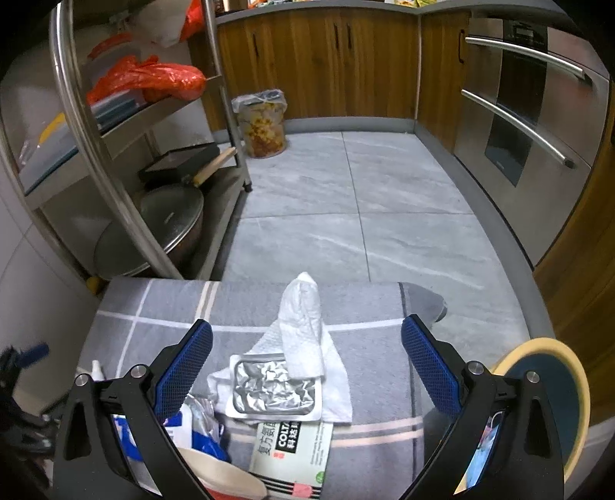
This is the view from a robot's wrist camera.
Q: So which is further, point [179, 318] or point [314, 277]? Tell me briefly.
A: Point [314, 277] lies farther out.
Q: Tell me the distance from the camera to point [435, 127]. Tell me briefly.
A: It's roughly 90.9cm from the lens.
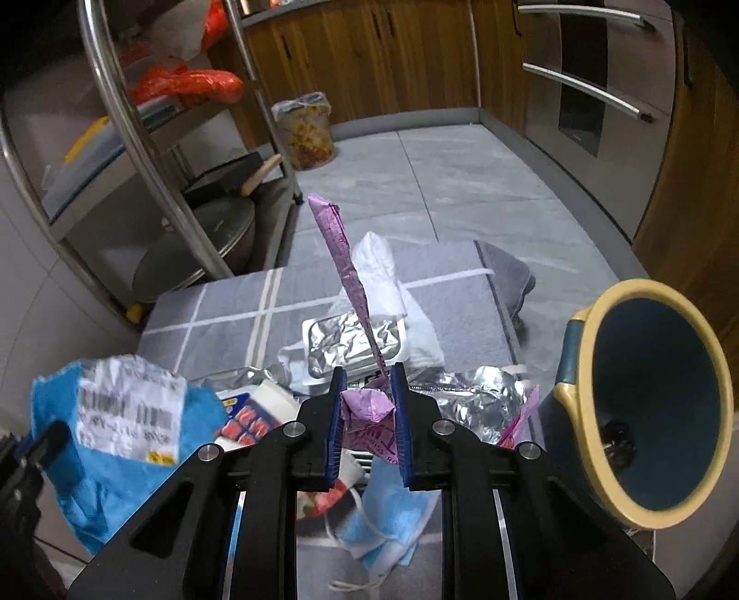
Q: So which is further, point [356, 147] or point [518, 82]? Tell me briefly.
A: Point [356, 147] lies farther out.
Q: Tell me the distance from the camera to point [241, 153]. Tell me briefly.
A: It's roughly 120.5cm from the lens.
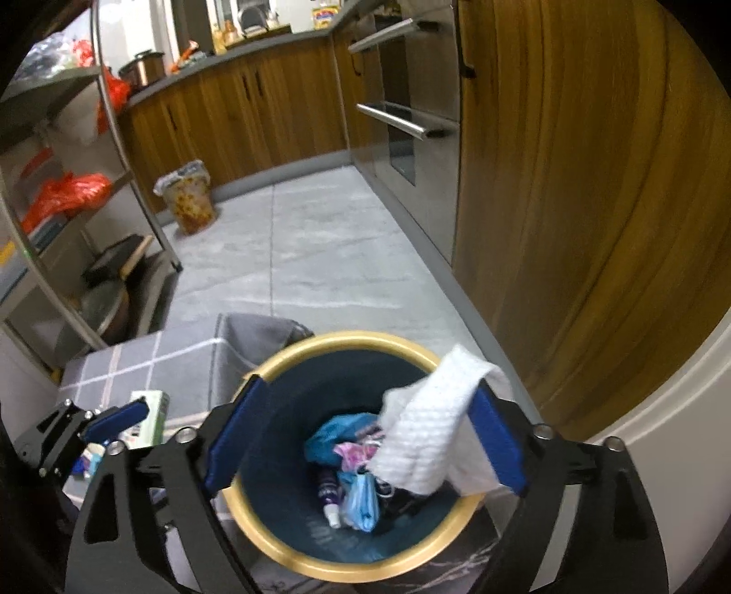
Q: So which is further, point [156, 131] or point [323, 411]? Tell me briefly.
A: Point [156, 131] lies farther out.
Q: Tell me the distance from the camera to point [309, 411]. Tell me briefly.
A: It's roughly 36.6cm from the lens.
